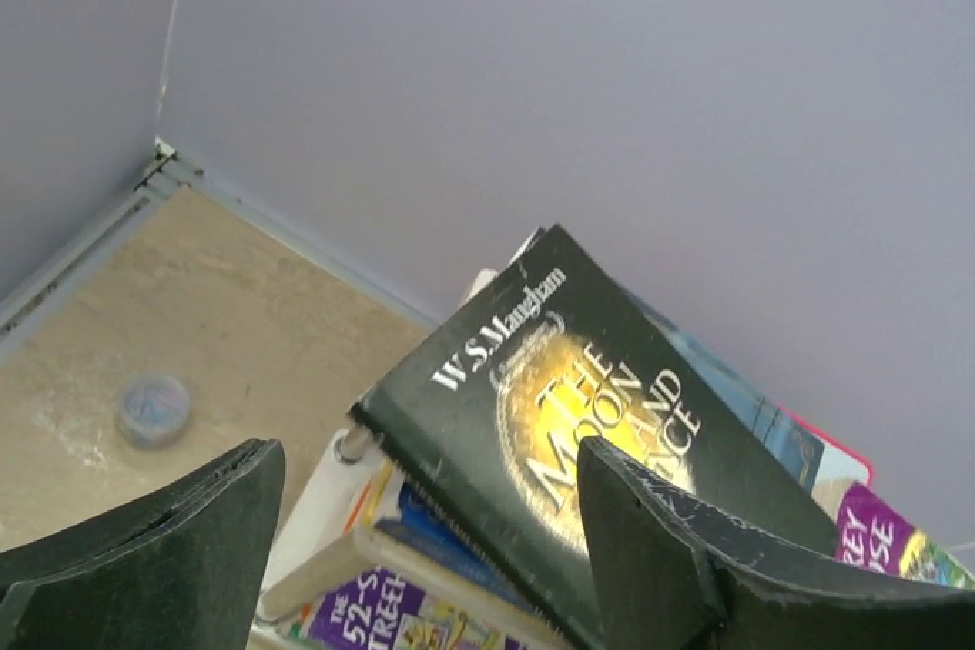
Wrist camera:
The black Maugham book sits 12.6 centimetres from the gripper's fingertips.
